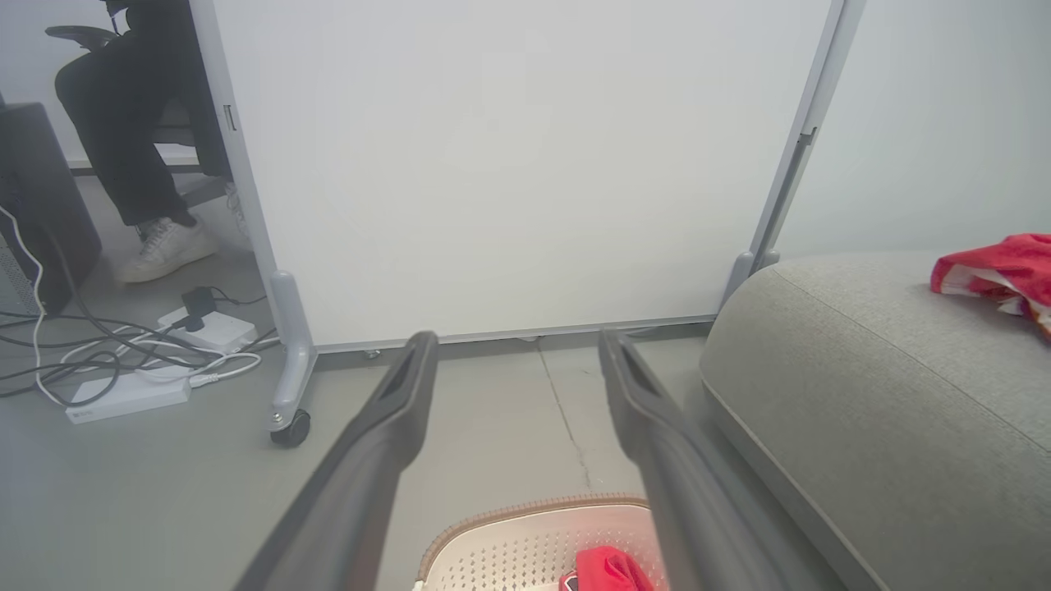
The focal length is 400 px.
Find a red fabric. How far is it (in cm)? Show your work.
Location: (608, 567)
Edges: (576, 568), (640, 568)
Apparent size = 640 - 576 = 64 px
Physical size ≈ 7.0 cm
Distance from the camera = focal length · physical size / apparent size = 400 · 7.0 / 64 = 43.8 cm
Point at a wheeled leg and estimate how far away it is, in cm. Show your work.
Location: (286, 419)
Edges: (289, 446), (295, 282)
Apparent size = √((295 - 289)² + (446 - 282)²) = 164 px
Physical size ≈ 26.7 cm
Distance from the camera = focal length · physical size / apparent size = 400 · 26.7 / 164 = 65.1 cm
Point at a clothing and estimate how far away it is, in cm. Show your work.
Location: (118, 84)
Edges: (119, 37), (164, 215)
Apparent size = √((164 - 119)² + (215 - 37)²) = 184 px
Physical size ≈ 44.4 cm
Distance from the camera = focal length · physical size / apparent size = 400 · 44.4 / 184 = 96.5 cm
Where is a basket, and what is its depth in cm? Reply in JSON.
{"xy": [509, 548], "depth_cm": 43.0}
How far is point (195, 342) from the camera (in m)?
0.838
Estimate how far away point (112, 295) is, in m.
1.016
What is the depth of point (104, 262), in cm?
116.6
